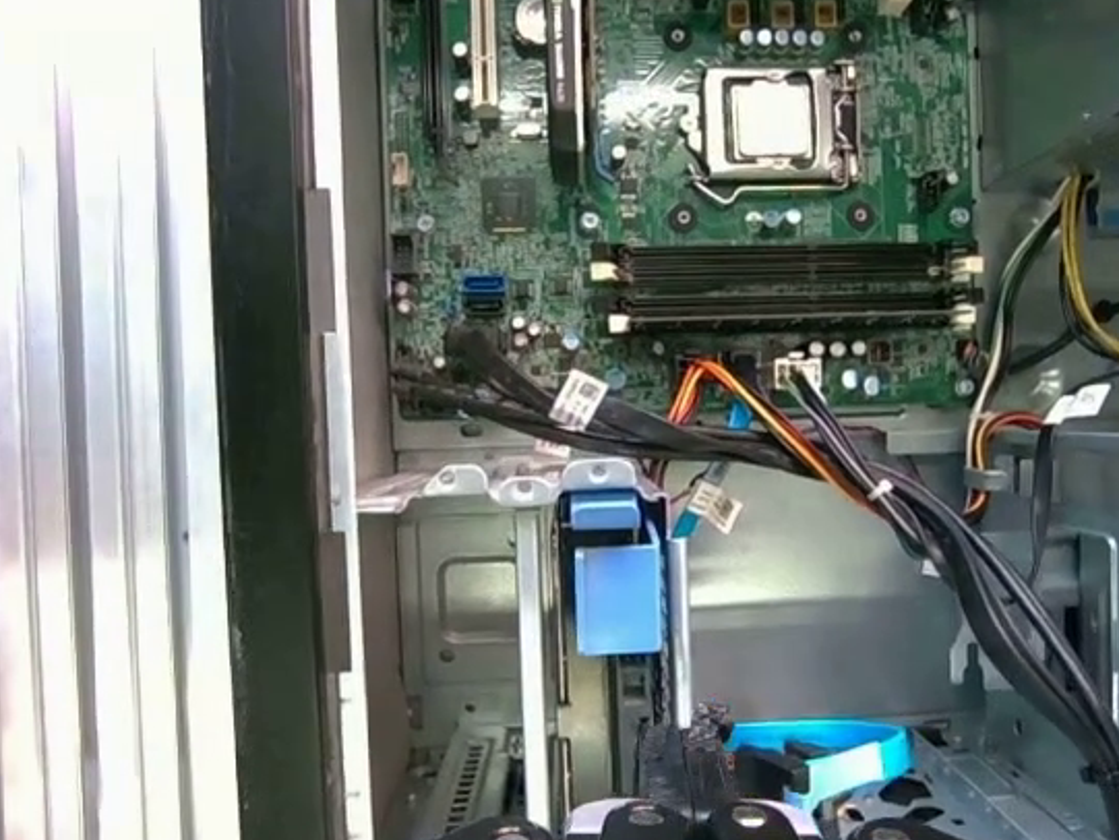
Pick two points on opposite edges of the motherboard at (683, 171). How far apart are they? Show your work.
Real size: about 24.3 cm
Edge pixels: (389, 171), (971, 171)
Size in the image = 971 - 389 = 582 px
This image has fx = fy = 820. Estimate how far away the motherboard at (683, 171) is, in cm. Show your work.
Distance from the camera = focal length * real size / size in the image = 820 * 24.3 / 582 = 34.2 cm
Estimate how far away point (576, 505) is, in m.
0.20
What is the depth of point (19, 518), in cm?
34.0
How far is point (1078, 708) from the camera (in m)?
0.24
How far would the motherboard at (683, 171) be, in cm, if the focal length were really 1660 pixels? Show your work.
Distance from the camera = focal length * real size / size in the image = 1660 * 24.3 / 582 = 69.3 cm
